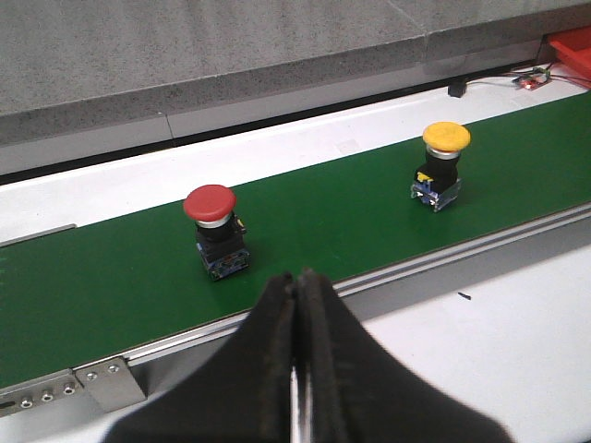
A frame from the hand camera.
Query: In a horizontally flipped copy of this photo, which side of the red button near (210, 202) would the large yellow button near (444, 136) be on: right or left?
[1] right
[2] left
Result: [2] left
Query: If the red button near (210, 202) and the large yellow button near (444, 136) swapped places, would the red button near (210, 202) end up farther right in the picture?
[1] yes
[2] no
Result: [1] yes
